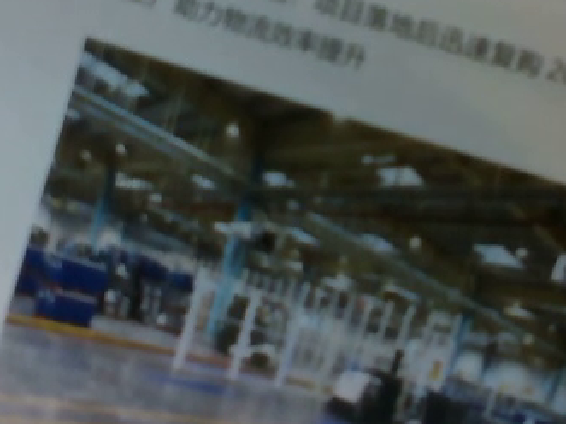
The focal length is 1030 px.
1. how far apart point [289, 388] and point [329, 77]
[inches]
I'd say 1.5 inches.
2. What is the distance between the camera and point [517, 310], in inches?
Depth: 4.9 inches.
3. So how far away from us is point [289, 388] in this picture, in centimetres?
Looks like 12.8 centimetres.
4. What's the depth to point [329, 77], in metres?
0.122 metres or so.
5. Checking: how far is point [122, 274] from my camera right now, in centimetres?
It's roughly 12.8 centimetres from the lens.
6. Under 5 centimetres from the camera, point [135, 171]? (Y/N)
N
